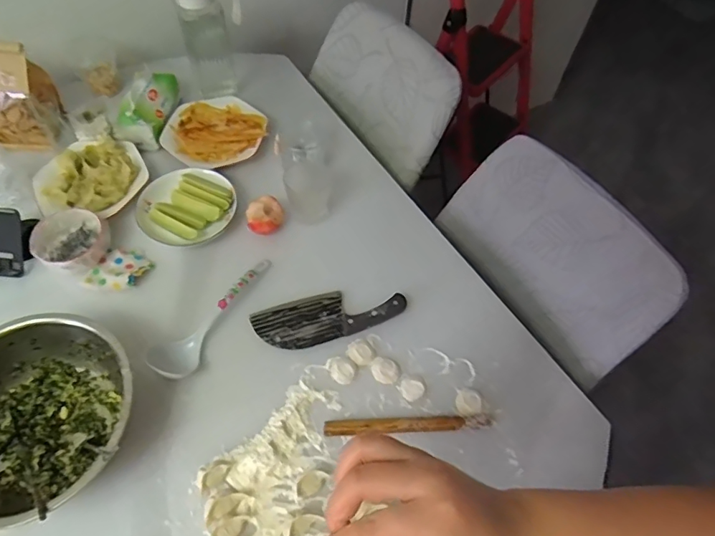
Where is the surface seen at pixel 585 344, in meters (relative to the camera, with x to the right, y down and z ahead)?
(0.364, 0.123, 0.813)

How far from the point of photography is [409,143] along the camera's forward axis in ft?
3.425

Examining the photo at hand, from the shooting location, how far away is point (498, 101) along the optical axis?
1800 mm

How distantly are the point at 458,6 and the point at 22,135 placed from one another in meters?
1.043

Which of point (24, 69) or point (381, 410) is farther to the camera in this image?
point (24, 69)

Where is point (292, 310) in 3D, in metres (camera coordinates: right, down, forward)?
(-0.110, 0.071, 0.813)

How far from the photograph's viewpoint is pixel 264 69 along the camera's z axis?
3.767 ft

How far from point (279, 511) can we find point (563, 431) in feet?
1.359

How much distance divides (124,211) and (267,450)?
1.671 ft

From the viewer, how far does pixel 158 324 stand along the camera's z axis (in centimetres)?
80.7

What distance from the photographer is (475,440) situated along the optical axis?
70.5 centimetres

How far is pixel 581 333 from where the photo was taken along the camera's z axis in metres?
0.817

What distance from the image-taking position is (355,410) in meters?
0.728

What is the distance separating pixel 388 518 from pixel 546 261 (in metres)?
0.667

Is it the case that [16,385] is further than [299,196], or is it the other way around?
[299,196]

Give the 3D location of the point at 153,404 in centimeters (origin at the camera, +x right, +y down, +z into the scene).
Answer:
(-30.5, 20.4, 71.1)

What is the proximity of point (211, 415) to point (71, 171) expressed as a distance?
56.3 cm

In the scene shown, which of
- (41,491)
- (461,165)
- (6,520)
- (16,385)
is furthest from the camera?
(461,165)

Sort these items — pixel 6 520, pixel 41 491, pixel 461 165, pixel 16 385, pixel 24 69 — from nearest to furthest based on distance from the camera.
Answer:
pixel 6 520, pixel 41 491, pixel 16 385, pixel 24 69, pixel 461 165

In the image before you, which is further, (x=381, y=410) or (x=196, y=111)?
(x=196, y=111)

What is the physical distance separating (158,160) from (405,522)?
927 millimetres

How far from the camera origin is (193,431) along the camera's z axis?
69.8 cm

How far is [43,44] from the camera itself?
153.9 cm
